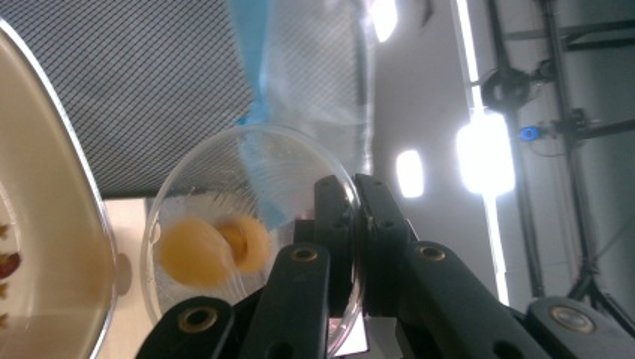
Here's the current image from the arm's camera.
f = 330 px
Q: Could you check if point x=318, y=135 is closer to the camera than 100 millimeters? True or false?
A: false
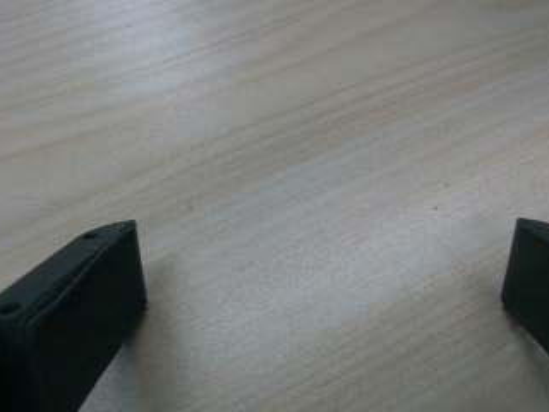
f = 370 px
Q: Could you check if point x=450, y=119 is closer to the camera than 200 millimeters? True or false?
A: true
